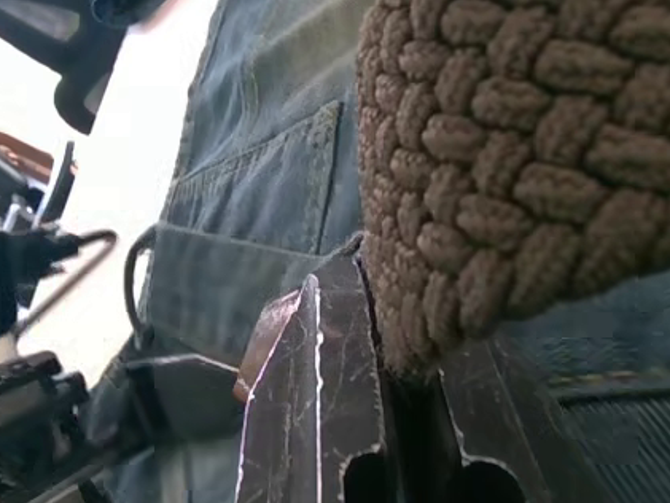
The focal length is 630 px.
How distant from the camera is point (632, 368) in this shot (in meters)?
0.113

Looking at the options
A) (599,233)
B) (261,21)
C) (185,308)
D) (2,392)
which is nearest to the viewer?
(599,233)

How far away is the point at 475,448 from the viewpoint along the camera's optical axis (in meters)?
0.062

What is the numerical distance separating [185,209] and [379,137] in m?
0.264

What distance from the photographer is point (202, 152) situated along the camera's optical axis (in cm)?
33.6

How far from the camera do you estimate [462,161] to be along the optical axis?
0.060m

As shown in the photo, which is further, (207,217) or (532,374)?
(207,217)

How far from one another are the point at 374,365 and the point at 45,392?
0.177 meters

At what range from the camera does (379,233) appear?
0.225 ft

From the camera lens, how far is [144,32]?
0.579 meters

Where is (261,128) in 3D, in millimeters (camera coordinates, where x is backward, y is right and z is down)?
(-278, -33, -56)

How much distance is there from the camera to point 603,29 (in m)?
0.055

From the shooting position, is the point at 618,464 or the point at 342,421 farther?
the point at 618,464

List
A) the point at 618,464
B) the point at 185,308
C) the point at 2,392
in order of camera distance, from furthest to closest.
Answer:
the point at 185,308 → the point at 2,392 → the point at 618,464

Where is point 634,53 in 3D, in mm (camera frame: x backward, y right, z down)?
(-54, 27, -18)

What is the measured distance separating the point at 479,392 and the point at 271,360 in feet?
0.076

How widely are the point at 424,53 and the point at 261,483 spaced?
44 mm

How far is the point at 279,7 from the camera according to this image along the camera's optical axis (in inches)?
12.37

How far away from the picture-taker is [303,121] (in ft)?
0.813

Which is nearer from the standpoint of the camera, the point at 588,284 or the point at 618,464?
the point at 588,284

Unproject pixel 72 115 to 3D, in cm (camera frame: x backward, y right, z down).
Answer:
(-119.4, -51.0, -26.4)

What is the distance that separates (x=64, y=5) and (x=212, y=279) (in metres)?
1.045

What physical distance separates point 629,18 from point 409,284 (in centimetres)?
3.2
